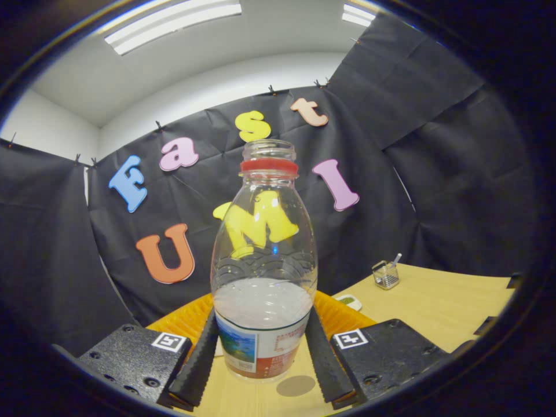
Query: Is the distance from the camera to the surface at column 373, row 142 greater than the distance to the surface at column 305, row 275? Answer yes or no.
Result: yes
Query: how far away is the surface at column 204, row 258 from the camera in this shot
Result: about 789 mm
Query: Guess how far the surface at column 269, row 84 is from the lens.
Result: about 1213 mm
